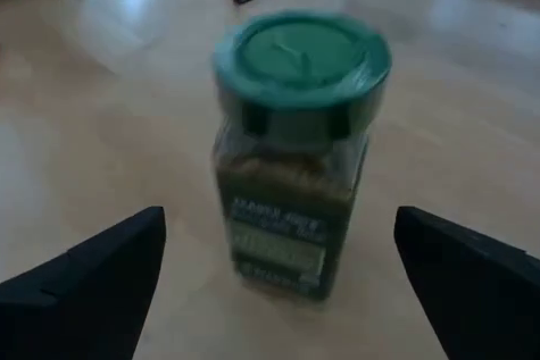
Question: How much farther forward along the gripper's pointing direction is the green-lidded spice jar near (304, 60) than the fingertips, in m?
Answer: 0.006 meters

